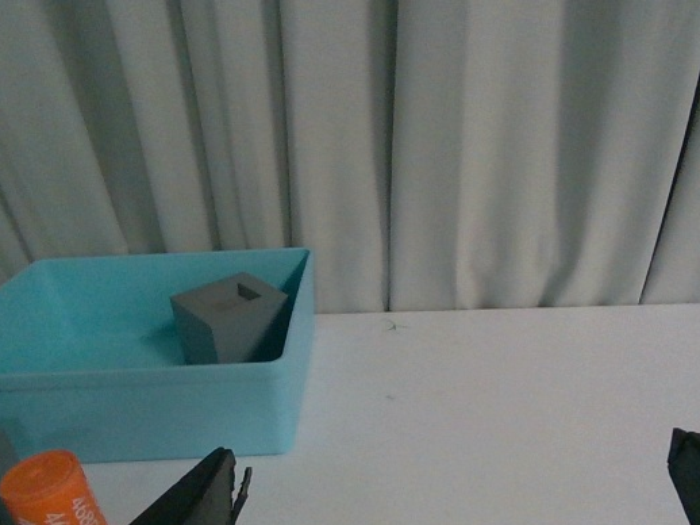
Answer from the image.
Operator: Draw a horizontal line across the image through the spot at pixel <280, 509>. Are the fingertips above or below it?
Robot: In the image, the fingertips are above the spot at pixel <280, 509>.
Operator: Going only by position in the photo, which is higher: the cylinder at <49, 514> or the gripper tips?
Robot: The gripper tips are higher in the photo.
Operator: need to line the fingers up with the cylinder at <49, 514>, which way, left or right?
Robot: Going by the photo, left.
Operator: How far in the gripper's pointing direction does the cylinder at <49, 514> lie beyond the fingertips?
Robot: The cylinder at <49, 514> is 0.169 metres ahead.
